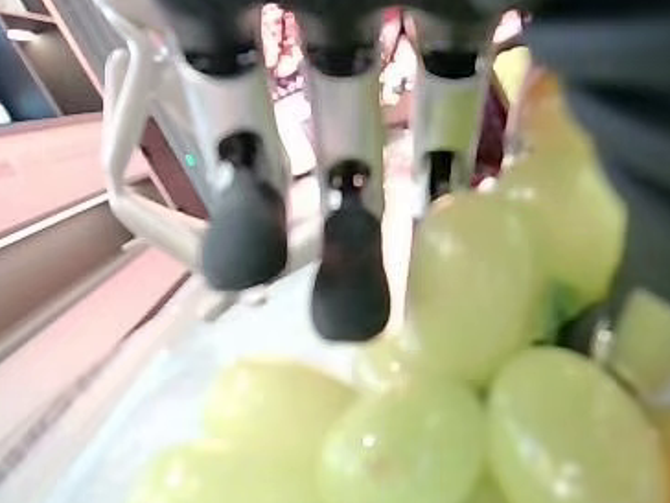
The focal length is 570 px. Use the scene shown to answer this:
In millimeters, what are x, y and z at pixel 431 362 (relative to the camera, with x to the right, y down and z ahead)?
(17, 20, 98)

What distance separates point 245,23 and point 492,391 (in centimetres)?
7.3

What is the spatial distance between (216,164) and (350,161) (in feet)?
0.092

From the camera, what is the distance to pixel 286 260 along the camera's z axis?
0.107 meters

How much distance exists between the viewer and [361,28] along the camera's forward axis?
10.3cm

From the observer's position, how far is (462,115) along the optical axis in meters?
0.121

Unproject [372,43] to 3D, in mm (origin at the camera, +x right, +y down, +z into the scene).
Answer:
(7, -38, 111)

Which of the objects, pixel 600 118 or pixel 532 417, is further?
pixel 532 417

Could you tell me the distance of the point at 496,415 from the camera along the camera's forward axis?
0.287 ft

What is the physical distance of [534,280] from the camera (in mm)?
98

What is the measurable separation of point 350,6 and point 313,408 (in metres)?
0.068

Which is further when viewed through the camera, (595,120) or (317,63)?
(317,63)

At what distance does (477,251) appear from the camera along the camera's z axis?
0.098 m

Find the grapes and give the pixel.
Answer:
(420, 457)

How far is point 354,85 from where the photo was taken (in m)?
0.117

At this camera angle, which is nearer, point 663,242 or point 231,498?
point 663,242

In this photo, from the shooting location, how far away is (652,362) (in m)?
0.075

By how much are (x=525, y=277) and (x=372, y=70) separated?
5.1 centimetres
